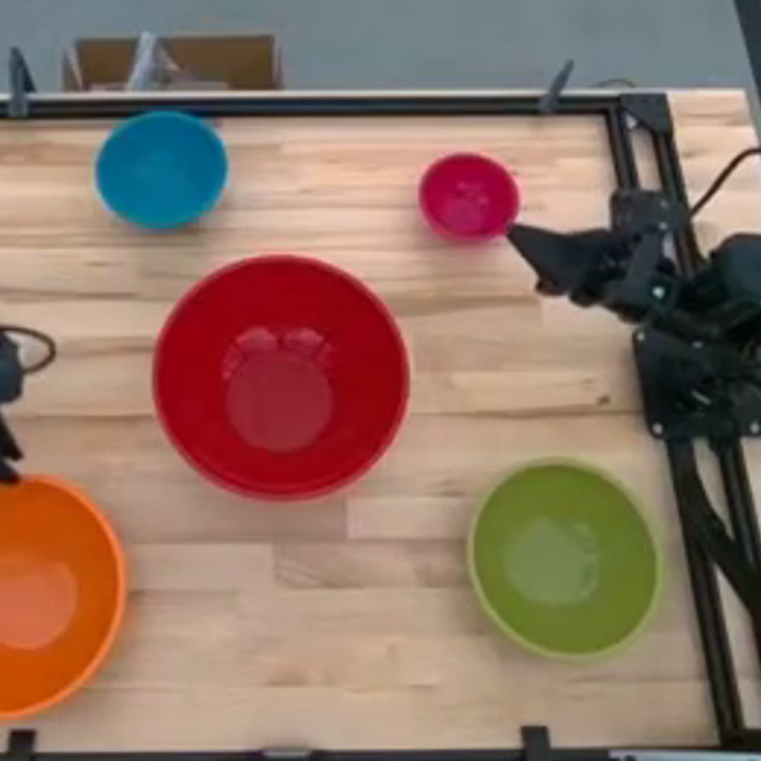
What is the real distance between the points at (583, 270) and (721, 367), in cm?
23.3
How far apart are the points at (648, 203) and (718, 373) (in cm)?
22.4
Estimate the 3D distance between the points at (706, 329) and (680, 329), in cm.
2.1
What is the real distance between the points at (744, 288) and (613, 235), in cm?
12.9
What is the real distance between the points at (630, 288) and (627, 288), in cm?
0.2
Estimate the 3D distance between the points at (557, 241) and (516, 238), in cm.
3.5
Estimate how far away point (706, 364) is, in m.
0.914
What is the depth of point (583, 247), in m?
0.799
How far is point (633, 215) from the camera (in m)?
0.803
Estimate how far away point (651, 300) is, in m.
0.801
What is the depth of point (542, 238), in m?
0.805
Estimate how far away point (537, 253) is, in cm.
80.5
